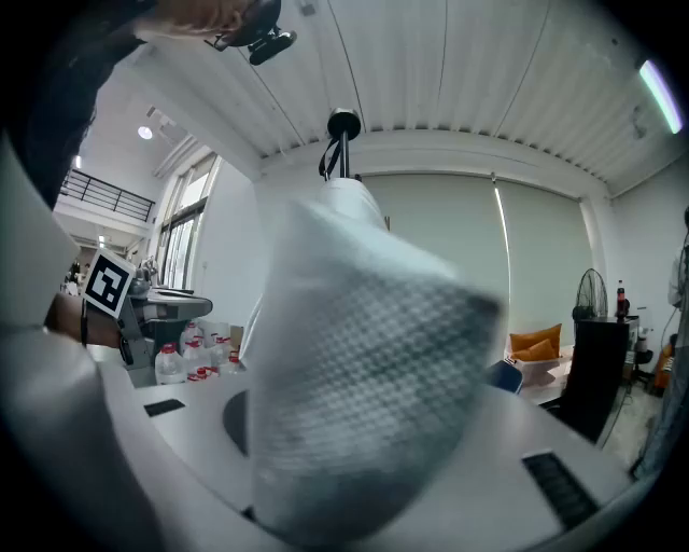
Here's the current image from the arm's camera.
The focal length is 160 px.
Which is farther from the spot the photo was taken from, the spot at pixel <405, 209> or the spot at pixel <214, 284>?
The spot at pixel <214, 284>.
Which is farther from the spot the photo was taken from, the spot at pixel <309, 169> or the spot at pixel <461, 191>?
The spot at pixel <309, 169>.
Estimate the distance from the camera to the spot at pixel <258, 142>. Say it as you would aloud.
One hundred forty-five centimetres.
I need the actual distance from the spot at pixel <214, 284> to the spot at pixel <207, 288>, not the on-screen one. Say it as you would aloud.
Eighteen centimetres.
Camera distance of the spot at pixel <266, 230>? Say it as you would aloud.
One hundred sixty-four centimetres.
